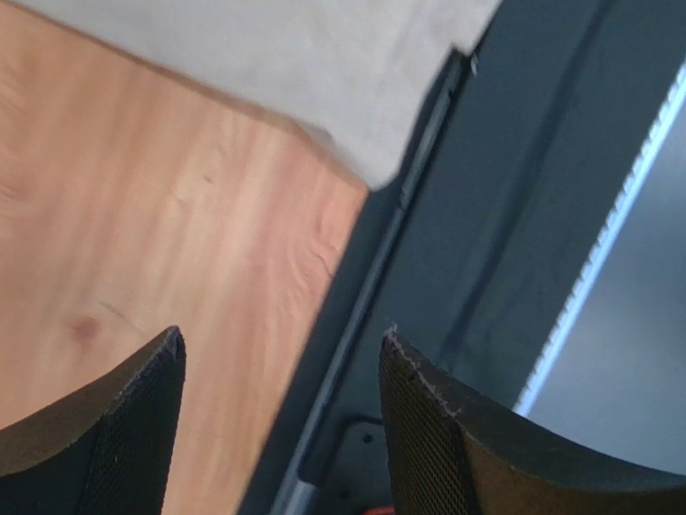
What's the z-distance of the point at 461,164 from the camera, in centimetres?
32.5
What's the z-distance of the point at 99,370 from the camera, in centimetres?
30.0
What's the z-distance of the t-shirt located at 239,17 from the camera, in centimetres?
27.1
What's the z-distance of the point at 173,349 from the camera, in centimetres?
12.6
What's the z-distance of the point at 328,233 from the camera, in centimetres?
31.6
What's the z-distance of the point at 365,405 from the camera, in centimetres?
35.4
